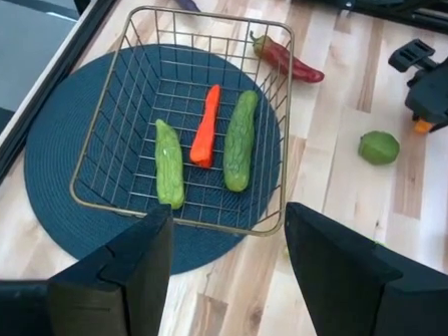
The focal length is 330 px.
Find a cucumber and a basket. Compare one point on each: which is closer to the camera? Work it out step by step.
Cucumber: pixel (239, 139), depth ≈ 45.3 cm
Basket: pixel (185, 52), depth ≈ 56.6 cm
Compare the depths: 45.3 < 56.6
Answer: cucumber
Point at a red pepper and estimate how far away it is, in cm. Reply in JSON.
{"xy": [270, 51], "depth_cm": 53.5}
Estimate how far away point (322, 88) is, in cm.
54.0
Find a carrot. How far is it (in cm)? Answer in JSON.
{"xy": [200, 156], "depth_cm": 45.5}
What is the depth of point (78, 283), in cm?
5.8
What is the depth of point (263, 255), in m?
0.43
